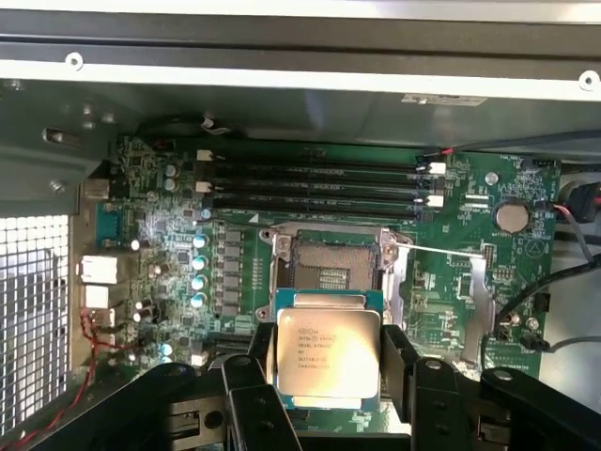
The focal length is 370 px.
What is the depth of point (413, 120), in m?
0.179
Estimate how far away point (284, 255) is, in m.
0.253
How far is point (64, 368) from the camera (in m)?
0.230
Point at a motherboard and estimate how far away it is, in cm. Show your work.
Position in the image: (222, 221)
Edges: (98, 253), (550, 260)
Apparent size = √((550 − 98)² + (260 − 253)²) = 452 px
Real size ≈ 30.3 cm
Depth = focal length × real size ÷ apparent size = 370 × 30.3 ÷ 452 = 24.8 cm
